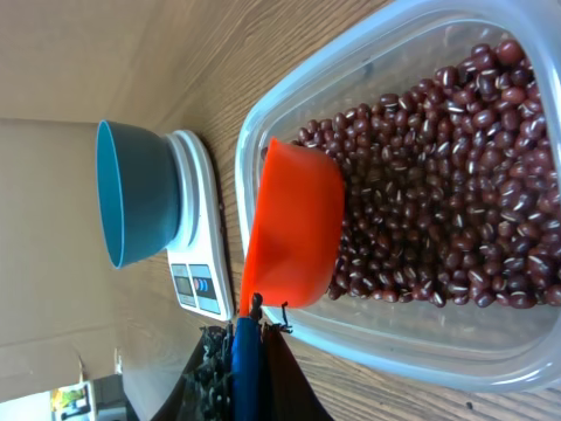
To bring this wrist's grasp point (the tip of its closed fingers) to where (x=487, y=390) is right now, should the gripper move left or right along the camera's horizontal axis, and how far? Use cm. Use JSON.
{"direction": "right", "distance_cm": 6.2}

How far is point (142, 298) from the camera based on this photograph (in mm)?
777

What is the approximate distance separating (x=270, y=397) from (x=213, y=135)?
37.6 cm

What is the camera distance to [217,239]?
395mm

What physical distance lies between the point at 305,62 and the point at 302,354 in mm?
231

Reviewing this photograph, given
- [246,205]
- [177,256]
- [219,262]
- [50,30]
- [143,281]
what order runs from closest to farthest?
[246,205] → [219,262] → [177,256] → [50,30] → [143,281]

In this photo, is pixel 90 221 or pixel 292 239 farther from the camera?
pixel 90 221

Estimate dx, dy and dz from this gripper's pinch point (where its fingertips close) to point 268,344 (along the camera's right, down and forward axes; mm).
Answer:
(4, -6, -14)

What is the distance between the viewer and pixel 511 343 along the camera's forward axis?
0.164m

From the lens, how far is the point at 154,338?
713 mm

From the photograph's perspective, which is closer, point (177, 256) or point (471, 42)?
point (471, 42)

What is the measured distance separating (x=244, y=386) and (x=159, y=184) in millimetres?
335

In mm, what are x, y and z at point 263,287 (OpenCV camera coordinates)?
(-6, 24, 121)

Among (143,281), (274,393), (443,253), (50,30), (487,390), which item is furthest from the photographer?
(143,281)

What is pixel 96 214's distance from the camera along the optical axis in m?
1.119

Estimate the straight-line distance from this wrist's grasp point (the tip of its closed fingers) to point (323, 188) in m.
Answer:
0.058

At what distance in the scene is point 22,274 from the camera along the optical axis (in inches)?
39.36

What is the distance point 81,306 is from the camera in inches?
42.78

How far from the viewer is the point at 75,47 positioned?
25.82 inches

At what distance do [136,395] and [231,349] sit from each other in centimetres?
102.2

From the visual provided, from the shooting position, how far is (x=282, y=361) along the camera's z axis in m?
0.072

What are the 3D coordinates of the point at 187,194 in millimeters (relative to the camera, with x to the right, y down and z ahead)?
(-97, -16, 391)

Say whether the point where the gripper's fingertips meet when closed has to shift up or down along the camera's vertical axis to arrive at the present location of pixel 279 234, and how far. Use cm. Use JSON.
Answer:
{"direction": "up", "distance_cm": 2.7}

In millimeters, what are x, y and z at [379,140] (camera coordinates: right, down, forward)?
(44, -31, 174)

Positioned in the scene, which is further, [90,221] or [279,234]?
[90,221]
